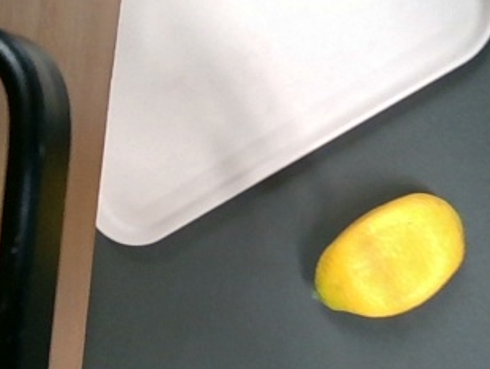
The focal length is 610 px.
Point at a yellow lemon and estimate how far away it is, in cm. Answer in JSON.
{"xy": [392, 258], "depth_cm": 31.1}
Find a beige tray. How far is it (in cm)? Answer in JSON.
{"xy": [263, 3], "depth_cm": 35.7}
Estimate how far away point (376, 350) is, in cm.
35.6
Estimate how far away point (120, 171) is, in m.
0.38
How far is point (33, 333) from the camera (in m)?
0.11
